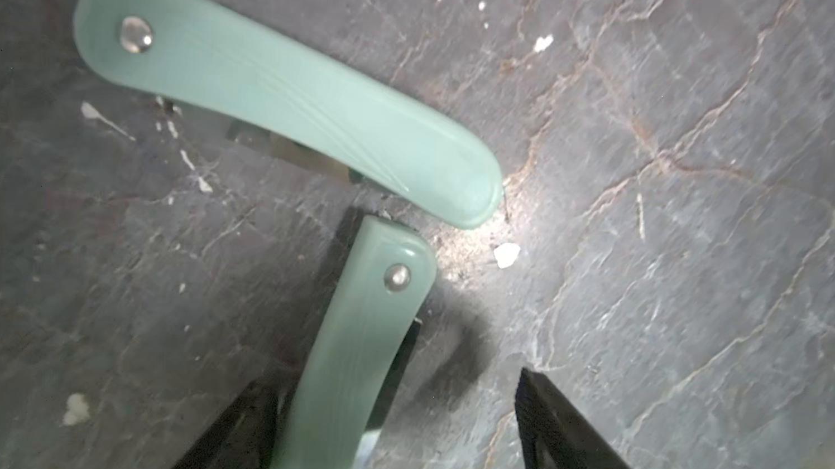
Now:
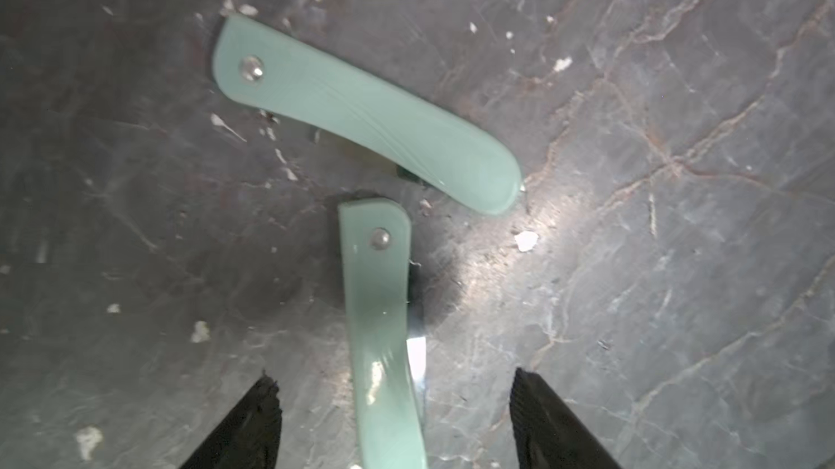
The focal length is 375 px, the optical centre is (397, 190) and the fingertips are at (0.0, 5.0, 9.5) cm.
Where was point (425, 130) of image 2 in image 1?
[388, 123]
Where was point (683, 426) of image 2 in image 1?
[674, 448]
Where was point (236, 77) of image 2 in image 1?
[112, 47]
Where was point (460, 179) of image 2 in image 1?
[431, 184]
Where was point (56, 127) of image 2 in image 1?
out of view
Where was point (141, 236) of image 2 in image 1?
out of view
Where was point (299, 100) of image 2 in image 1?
[214, 83]
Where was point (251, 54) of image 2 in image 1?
[134, 14]
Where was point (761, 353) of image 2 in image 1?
[746, 359]
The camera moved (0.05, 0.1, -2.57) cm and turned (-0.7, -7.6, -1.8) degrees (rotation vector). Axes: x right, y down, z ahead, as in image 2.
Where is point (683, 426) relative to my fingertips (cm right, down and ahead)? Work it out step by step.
Match in image 1: (674, 448)
Lens distortion: small
Corrected for the turn = (674, 448) rotated by (0.7, 7.6, 1.8) degrees = (747, 481)
Disparity in x = 747 - 683 = 64 px
Pixels from centre = 747 - 397 = 350 px
Depth = (focal length * move right - pixels from centre * move ahead) / disparity = (375 * 0.05 - 350 * (-2.57)) / 64 = (18.75 - (-899.5)) / 64 = 918.25 / 64 = 14.3 cm
Right of the camera: about 10.9 cm
Down from the camera: about 8.4 cm
Offset = (right, down, depth) - fingertips = (10.9, 8.4, 14.3) - (0.0, 5.0, 9.5) = (10.9, 3.4, 4.8) cm
Between the fingers? no
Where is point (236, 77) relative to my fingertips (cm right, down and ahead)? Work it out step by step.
Match in image 1: (112, 47)
Lens distortion: small
Corrected for the turn = (112, 47) rotated by (0.7, 7.6, 1.8) degrees = (187, 46)
Disparity in x = 187 - 236 = -49 px
Pixels from centre = 187 - 397 = -210 px
Depth = (focal length * move right - pixels from centre * move ahead) / disparity = (375 * 0.05 - (-210) * (-2.57)) / (-49) = (18.75 - 539.7) / (-49) = -520.95 / (-49) = 10.6 cm
Right of the camera: about -4.5 cm
Down from the camera: about -3.0 cm
Offset = (right, down, depth) - fingertips = (-4.5, -3.0, 10.6) - (0.0, 5.0, 9.5) = (-4.5, -8.0, 1.1) cm
Between the fingers? no
